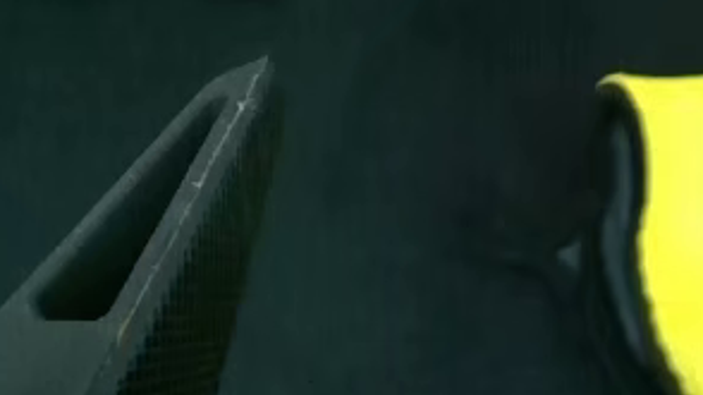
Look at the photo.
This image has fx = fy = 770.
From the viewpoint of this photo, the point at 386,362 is 25.0 cm away.
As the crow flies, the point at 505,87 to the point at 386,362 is 10.3 cm.
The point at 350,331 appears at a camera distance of 25.3 cm.
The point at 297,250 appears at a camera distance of 25.9 cm.
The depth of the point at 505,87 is 26.9 cm.
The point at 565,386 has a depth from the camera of 24.6 cm.
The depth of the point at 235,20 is 27.6 cm.
